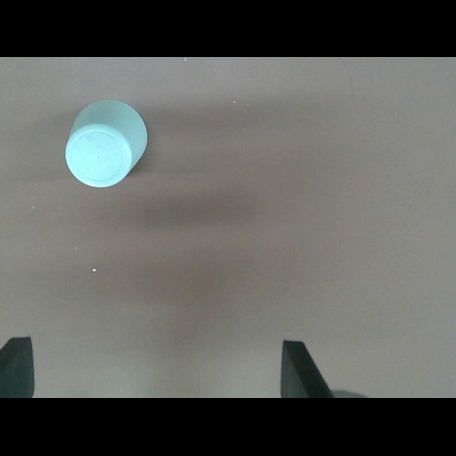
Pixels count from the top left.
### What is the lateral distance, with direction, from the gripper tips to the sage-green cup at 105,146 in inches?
Left: 2.3 inches.

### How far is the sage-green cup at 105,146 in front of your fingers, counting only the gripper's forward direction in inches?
Around 7.9 inches.

